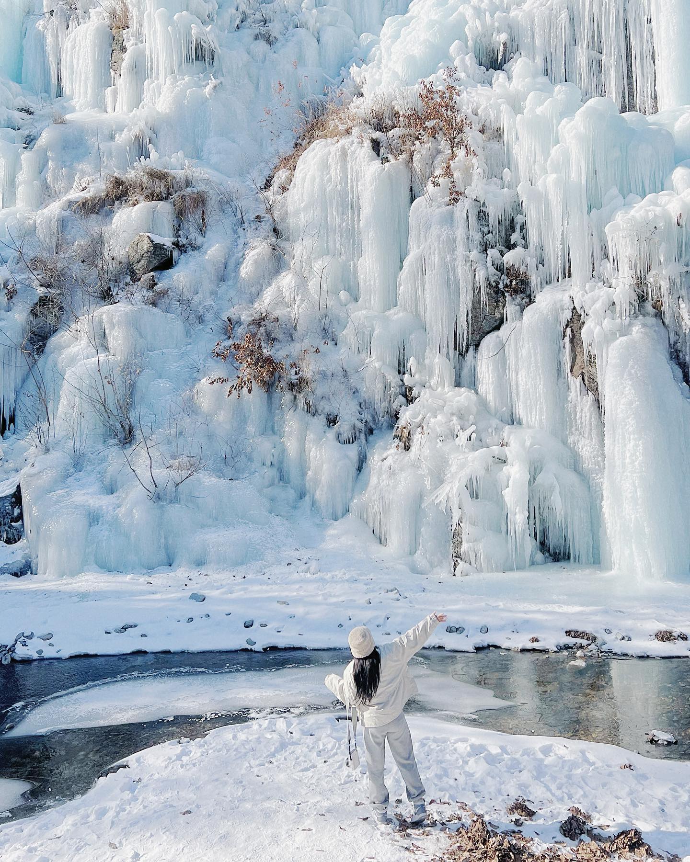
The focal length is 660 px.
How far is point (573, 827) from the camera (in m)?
3.787
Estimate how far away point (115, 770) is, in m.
5.340
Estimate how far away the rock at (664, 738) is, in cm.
550.0
